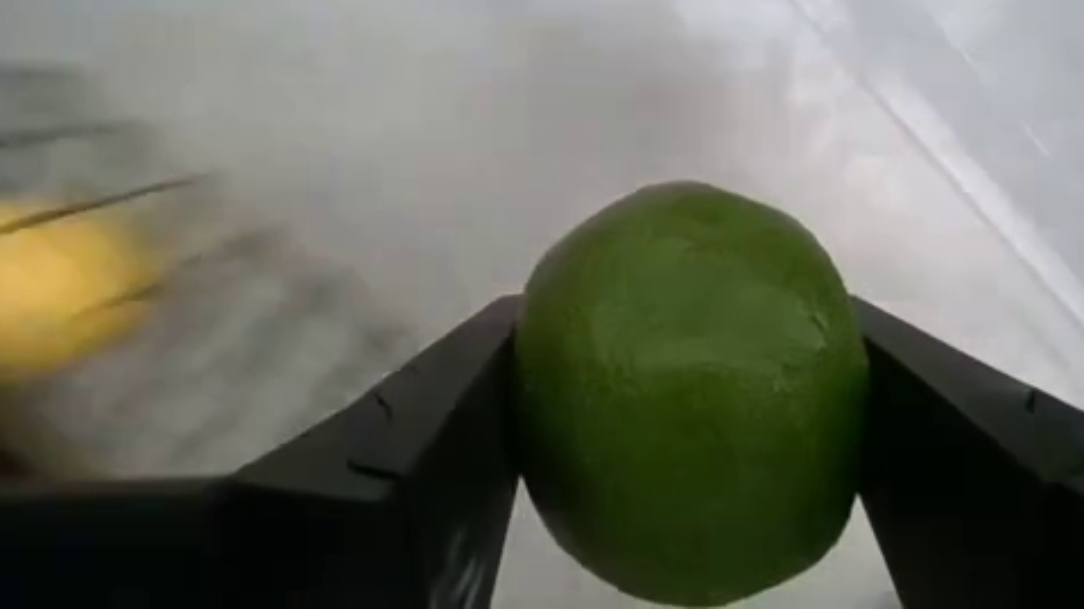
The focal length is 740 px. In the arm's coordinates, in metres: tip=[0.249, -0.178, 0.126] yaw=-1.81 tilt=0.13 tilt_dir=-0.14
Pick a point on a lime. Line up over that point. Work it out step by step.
Lime: pixel (693, 388)
Where the gripper would land: (681, 331)
Offset right in the picture ~ -0.002 m
Offset up in the picture ~ 0.007 m, ignoring height (the point only appears below the landing spot because of the viewpoint)
Picture right, in the arm's axes = (cos(yaw), sin(yaw)) = (cos(-1.81), sin(-1.81)) = (-0.237, -0.972)
Picture up, in the arm's axes = (-sin(yaw), cos(yaw)) = (0.972, -0.237)
Move = offset right * picture right + offset up * picture up = -0.002 * (-0.237, -0.972) + 0.007 * (0.972, -0.237) = (0.007, 0.000) m
Target = tip + move = (0.249, -0.178) + (0.007, 0.000) = (0.256, -0.178) m
Length of the move = sqrt(0.007**2 + 0.000**2) = 0.007 m
Already lined up (within 0.02 m)? 0.007 < 0.02, so yes
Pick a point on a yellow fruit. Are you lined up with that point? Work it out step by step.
Yellow fruit: pixel (1, 284)
Where the gripper would land: (681, 331)
Offset right in the picture ~ -0.174 m
Offset up in the picture ~ -0.022 m, ignoring height (the point only appears above the landing spot because of the viewpoint)
Picture right, in the arm's axes = (cos(yaw), sin(yaw)) = (cos(-1.81), sin(-1.81)) = (-0.237, -0.972)
Picture up, in the arm's axes = (-sin(yaw), cos(yaw)) = (0.972, -0.237)
Move = offset right * picture right + offset up * picture up = -0.174 * (-0.237, -0.972) + (-0.022) * (0.972, -0.237) = (0.020, 0.174) m
Target = tip + move = (0.249, -0.178) + (0.020, 0.174) = (0.269, -0.004) m
Length of the move = sqrt(0.020**2 + 0.174**2) = 0.175 m
Lined up (within 0.02 m)? 0.175 >= 0.02, so no
